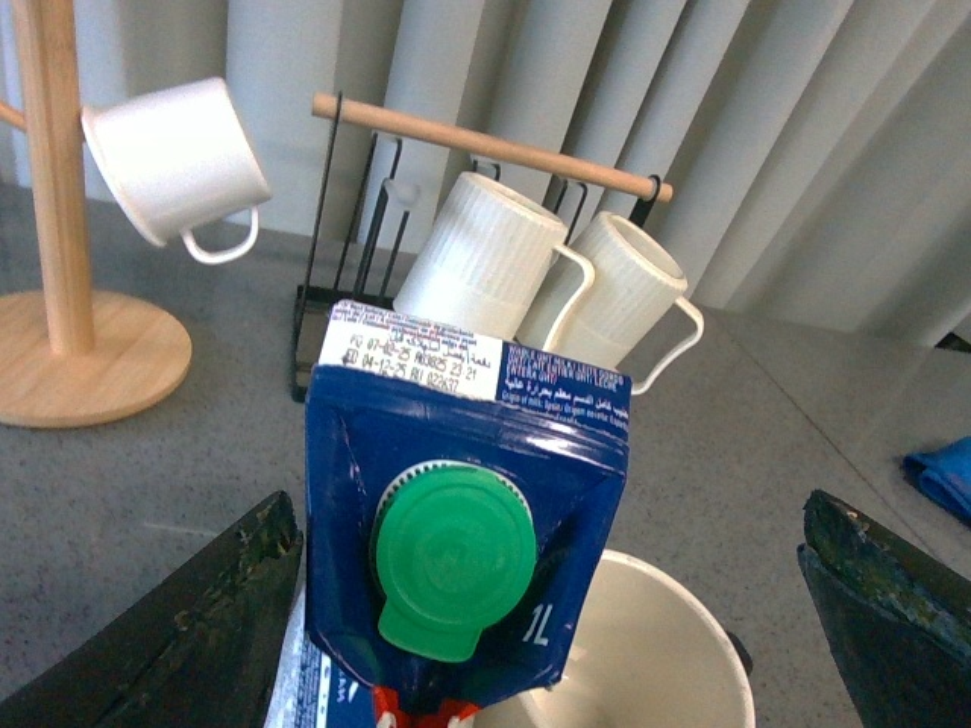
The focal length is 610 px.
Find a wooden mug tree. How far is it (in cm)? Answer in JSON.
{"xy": [88, 357], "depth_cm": 35.0}
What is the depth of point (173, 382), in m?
0.358
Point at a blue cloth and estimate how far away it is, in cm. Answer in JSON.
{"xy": [942, 473], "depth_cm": 53.8}
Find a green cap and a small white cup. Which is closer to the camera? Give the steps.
Green cap: at (457, 537), depth ~ 8.7 cm
Small white cup: at (173, 155), depth ~ 28.7 cm
Comparison: 8.7 < 28.7
Closer: green cap
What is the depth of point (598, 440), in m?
0.095
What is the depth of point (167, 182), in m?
0.290
